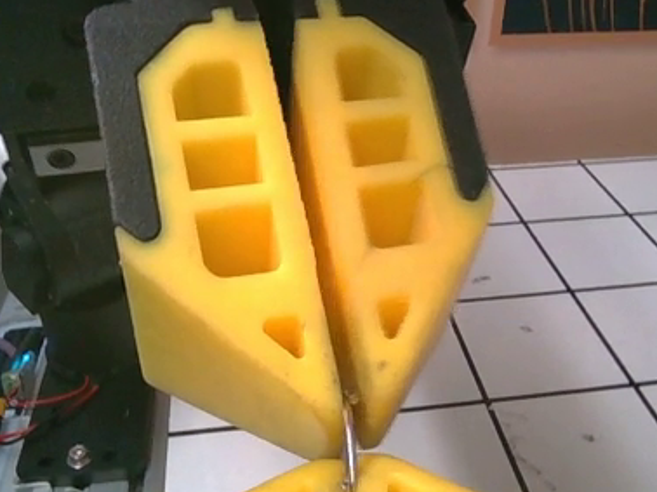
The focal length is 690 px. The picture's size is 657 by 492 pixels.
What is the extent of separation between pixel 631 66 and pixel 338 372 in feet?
2.450

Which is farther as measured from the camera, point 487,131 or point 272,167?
point 487,131

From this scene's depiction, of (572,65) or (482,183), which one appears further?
(572,65)

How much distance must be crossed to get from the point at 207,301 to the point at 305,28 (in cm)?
4.8

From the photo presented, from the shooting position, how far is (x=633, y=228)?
60.0 cm

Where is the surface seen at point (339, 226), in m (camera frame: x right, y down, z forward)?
(0.002, -0.003, 0.098)

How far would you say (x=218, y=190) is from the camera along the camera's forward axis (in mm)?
95

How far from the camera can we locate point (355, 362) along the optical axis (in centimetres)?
9.3

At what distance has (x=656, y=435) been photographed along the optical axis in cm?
40.9

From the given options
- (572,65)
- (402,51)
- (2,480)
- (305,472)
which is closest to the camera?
(305,472)

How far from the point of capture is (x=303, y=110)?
107mm

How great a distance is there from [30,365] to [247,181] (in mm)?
399

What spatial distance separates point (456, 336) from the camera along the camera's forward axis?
48.3cm

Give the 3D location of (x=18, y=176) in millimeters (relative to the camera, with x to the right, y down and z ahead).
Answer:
(-157, -35, 348)

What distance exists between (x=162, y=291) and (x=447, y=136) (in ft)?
0.162

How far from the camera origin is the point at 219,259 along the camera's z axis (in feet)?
0.326

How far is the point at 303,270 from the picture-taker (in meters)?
0.093

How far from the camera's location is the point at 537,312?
50.5 centimetres

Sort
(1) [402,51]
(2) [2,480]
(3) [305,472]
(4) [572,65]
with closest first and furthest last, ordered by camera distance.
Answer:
(3) [305,472] < (1) [402,51] < (2) [2,480] < (4) [572,65]

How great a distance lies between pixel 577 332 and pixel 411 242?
16.38 inches

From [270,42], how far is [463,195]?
53mm

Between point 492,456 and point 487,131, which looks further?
point 487,131

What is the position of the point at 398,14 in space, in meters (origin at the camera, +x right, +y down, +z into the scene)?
(0.012, -0.039, 0.115)
